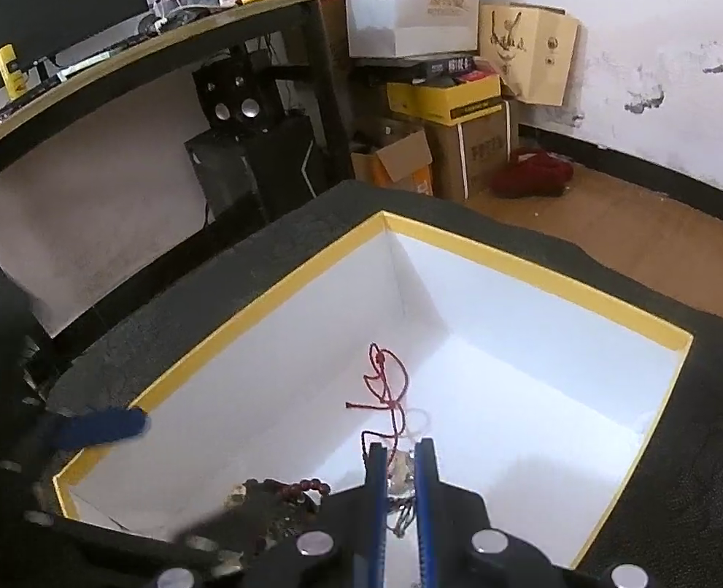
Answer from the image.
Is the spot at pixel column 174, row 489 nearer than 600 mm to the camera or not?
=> Yes
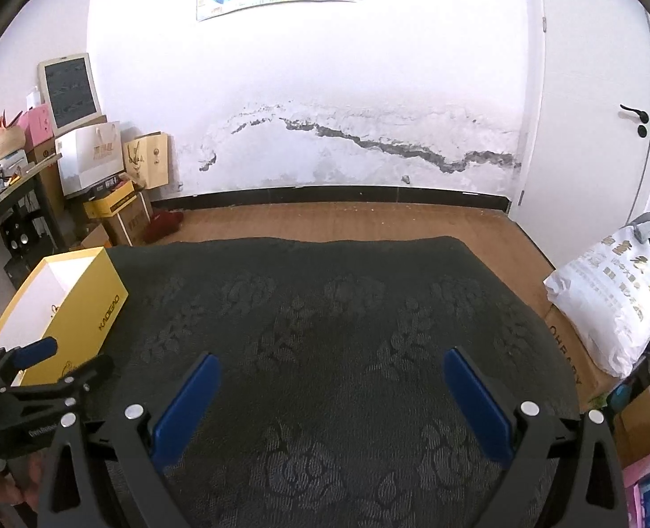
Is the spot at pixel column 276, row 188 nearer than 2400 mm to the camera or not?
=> Yes
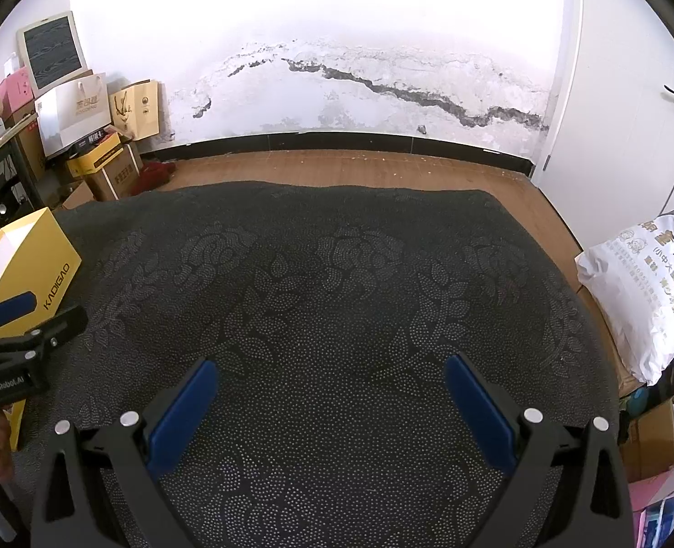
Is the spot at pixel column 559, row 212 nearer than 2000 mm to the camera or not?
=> Yes
